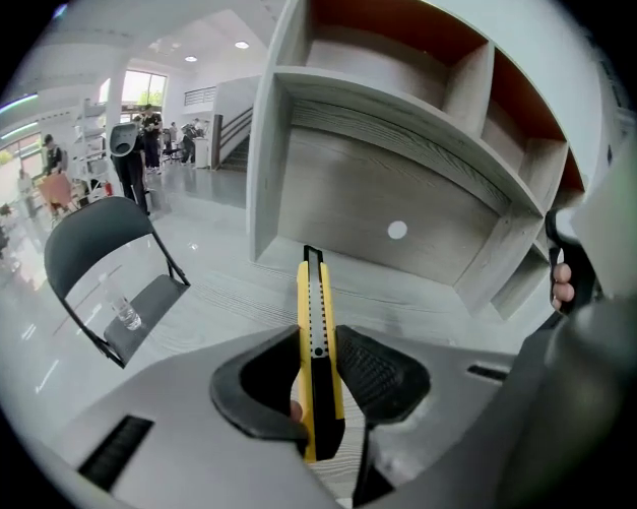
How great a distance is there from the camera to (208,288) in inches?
9.59

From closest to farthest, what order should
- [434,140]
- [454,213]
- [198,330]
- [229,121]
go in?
[198,330]
[434,140]
[454,213]
[229,121]

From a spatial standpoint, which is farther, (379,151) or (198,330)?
(379,151)

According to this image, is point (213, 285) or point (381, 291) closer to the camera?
point (213, 285)

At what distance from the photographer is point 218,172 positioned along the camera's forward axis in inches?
99.37

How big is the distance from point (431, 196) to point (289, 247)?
379mm

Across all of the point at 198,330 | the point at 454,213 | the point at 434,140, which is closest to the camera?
the point at 198,330

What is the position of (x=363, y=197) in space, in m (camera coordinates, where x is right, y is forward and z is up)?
(0.103, 0.332, 0.131)

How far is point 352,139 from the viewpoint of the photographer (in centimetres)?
26.4

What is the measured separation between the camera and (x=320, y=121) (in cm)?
24.1

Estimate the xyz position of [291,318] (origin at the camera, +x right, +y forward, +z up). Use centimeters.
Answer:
(-4.6, 24.3, -10.7)

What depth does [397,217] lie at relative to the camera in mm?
345

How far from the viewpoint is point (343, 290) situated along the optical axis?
32.6cm

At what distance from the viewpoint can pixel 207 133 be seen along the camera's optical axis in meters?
2.375

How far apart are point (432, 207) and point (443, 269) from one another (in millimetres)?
216

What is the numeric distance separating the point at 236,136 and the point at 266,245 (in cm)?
461.3

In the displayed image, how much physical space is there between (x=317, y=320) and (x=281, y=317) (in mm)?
161

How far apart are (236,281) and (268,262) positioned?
86mm

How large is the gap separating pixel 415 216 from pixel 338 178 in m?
0.208

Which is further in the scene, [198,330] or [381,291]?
[381,291]

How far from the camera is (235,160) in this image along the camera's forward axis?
3.205 meters

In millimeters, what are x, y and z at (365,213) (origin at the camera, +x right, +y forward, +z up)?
(112, 352, 98)

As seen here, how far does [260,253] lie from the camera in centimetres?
34.3
